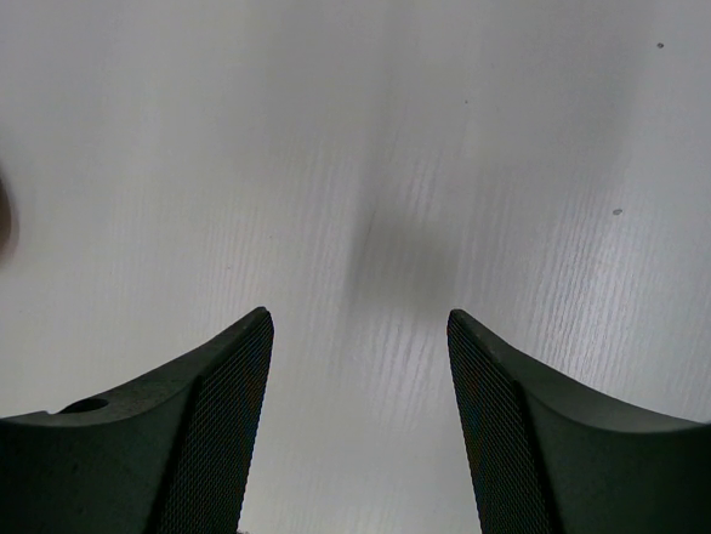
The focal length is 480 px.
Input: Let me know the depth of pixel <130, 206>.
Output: 26.1 cm
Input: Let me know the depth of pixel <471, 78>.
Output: 21.3 cm
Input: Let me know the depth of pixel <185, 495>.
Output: 8.0 cm
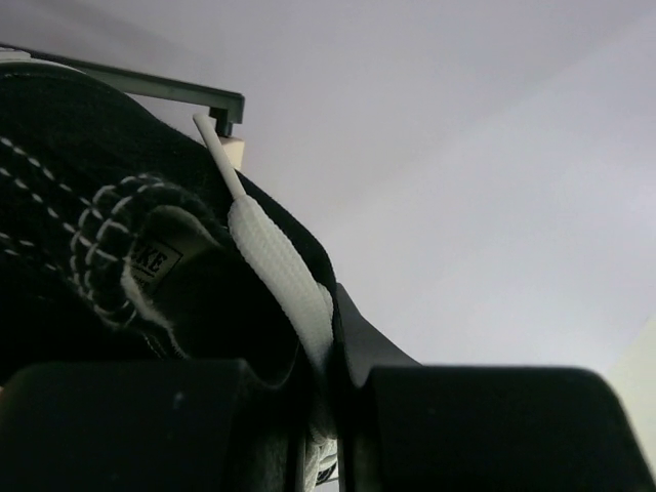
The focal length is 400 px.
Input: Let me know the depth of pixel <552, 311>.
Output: 49.1 cm
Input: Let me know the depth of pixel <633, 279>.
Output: 46.6 cm
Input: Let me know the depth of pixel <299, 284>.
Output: 10.4 cm
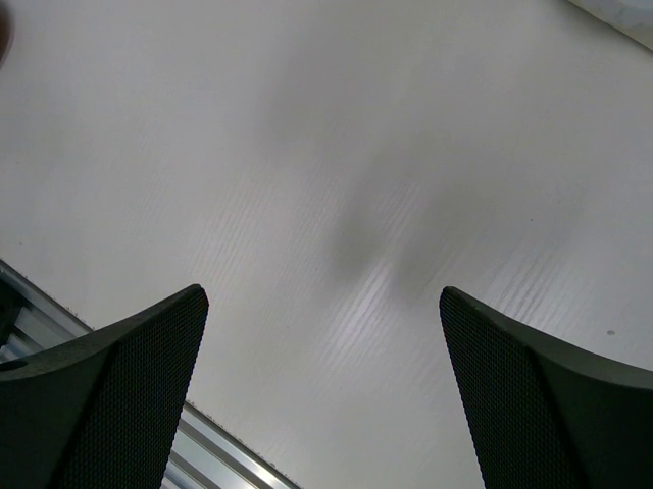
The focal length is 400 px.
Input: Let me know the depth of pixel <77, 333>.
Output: 34.9 cm
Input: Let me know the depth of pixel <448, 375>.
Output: 27.1 cm
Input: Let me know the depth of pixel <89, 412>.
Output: 7.6 cm
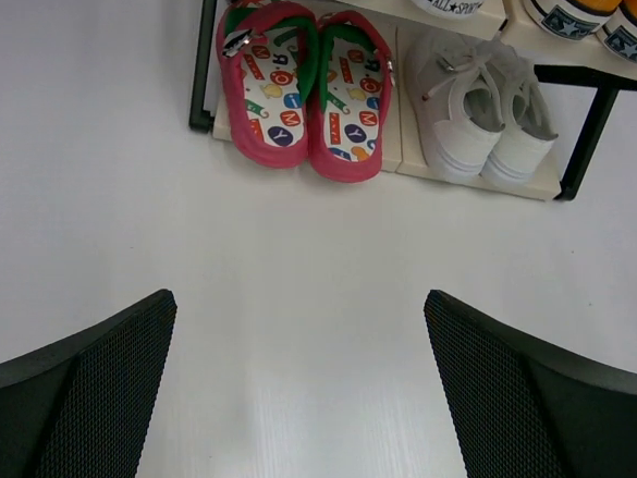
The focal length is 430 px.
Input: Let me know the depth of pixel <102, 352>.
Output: 9.6 cm
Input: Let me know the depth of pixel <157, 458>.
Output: 36.1 cm
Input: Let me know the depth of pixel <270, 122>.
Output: 45.0 cm
